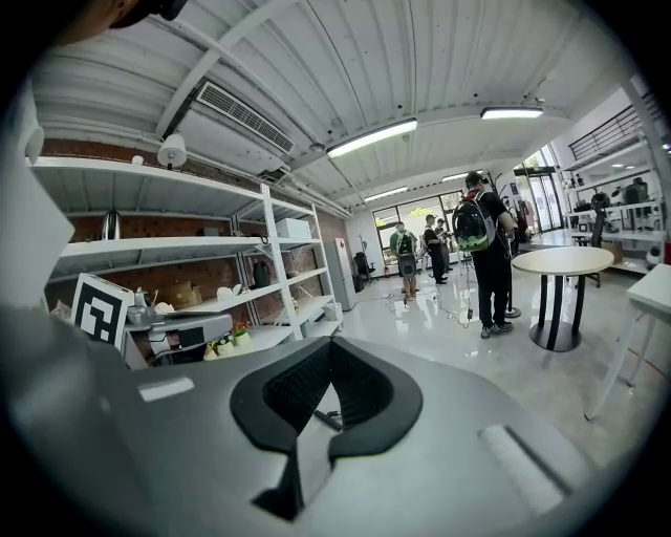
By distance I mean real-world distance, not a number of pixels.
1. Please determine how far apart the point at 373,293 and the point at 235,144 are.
~4.01 meters
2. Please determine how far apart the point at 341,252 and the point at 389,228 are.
~2.66 meters
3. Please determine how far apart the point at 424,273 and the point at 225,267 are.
~5.32 meters
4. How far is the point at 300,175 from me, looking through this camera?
~2.87 meters
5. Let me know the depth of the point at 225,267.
~1.51 meters
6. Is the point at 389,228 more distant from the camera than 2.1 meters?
yes
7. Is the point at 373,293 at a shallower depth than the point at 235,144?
no
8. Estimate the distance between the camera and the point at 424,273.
~4.87 meters
